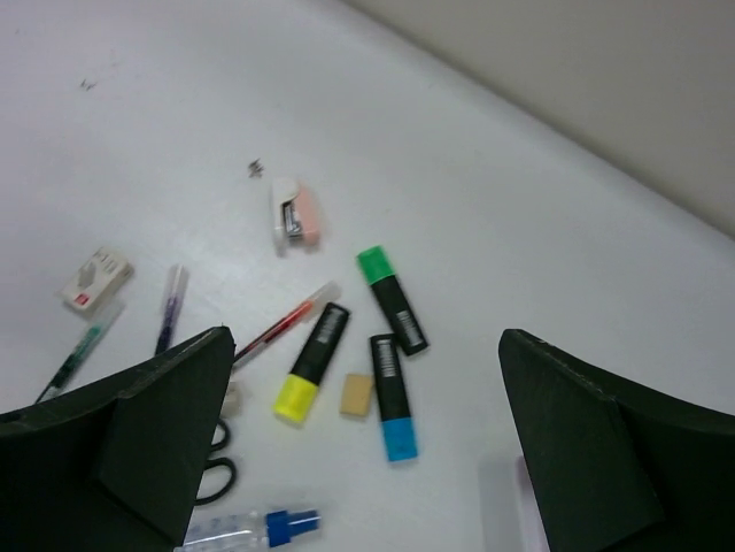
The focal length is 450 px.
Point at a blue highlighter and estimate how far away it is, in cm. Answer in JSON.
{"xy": [399, 436], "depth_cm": 36.5}
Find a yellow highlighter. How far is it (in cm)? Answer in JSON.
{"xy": [294, 401], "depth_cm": 36.3}
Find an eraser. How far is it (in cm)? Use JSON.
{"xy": [358, 385], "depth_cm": 37.9}
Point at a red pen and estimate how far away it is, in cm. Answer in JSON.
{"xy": [327, 293], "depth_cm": 41.6}
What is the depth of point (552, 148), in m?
0.518
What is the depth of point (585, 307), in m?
0.449
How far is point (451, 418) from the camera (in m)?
0.391
